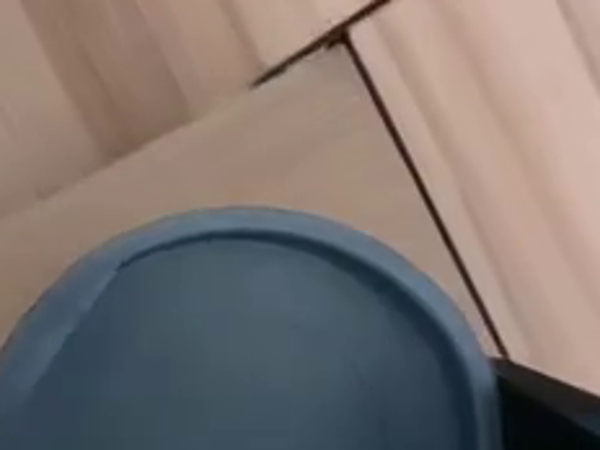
**Question:** Quick one: the spot at (x=89, y=161) or the spot at (x=236, y=283), which is farther out from the camera?
**Answer:** Of the spot at (x=236, y=283) and the spot at (x=89, y=161), the more distant from the viewpoint is the spot at (x=89, y=161).

**Question:** Quick one: the spot at (x=104, y=96) or the grey-topped can at (x=228, y=433), which is farther out from the camera?
**Answer:** Of the grey-topped can at (x=228, y=433) and the spot at (x=104, y=96), the more distant from the viewpoint is the spot at (x=104, y=96).

**Question:** Quick one: the spot at (x=84, y=102) or the spot at (x=107, y=448), which is farther out from the camera?
**Answer:** Of the spot at (x=107, y=448) and the spot at (x=84, y=102), the more distant from the viewpoint is the spot at (x=84, y=102).

**Question:** Quick one: the spot at (x=234, y=321) or the spot at (x=208, y=102), which is farther out from the camera?
**Answer:** Of the spot at (x=208, y=102) and the spot at (x=234, y=321), the more distant from the viewpoint is the spot at (x=208, y=102).

**Question:** The spot at (x=84, y=102) to the grey-topped can at (x=228, y=433), how far in centimetres?
**Answer:** The segment joining the spot at (x=84, y=102) and the grey-topped can at (x=228, y=433) has a length of 14.1 cm.

